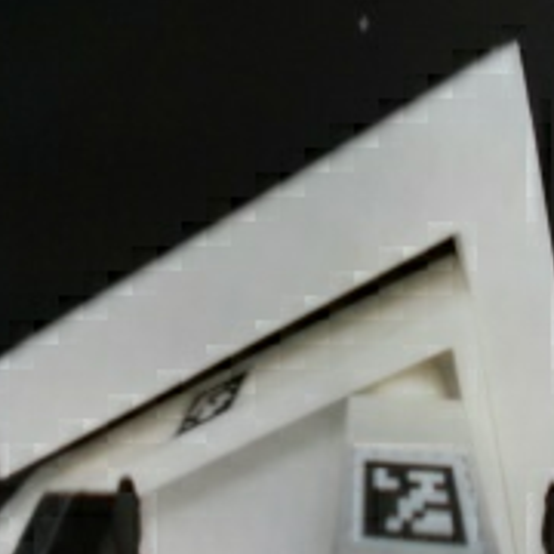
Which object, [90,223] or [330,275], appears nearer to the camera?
[330,275]

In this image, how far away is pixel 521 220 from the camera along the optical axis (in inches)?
4.72

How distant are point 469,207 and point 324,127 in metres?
0.051

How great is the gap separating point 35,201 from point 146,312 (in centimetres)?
6.4

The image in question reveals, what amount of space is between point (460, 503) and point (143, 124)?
0.123m

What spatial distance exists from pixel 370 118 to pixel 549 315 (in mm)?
61

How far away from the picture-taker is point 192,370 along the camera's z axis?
0.146 metres

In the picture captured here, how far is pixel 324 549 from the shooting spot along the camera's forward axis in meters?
0.161

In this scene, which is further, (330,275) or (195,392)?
(195,392)

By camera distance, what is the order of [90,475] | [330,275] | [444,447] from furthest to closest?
[90,475], [330,275], [444,447]

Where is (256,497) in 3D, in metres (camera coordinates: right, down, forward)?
(-0.007, 0.042, 0.165)

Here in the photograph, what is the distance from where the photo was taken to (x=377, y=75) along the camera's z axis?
0.150m

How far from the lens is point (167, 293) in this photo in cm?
14.4

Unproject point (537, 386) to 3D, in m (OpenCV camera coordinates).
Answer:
(0.068, 0.016, 0.124)

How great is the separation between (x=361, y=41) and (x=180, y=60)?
0.197ft

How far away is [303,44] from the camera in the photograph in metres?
0.154

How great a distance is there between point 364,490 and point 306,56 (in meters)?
0.084

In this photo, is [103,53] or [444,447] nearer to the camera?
[444,447]

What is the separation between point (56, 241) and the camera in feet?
0.598

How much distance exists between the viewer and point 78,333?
0.498ft

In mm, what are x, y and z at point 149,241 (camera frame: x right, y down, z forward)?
(-45, -7, 174)

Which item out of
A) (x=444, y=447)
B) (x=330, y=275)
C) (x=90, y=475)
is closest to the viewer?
(x=444, y=447)

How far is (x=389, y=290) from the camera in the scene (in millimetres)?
144
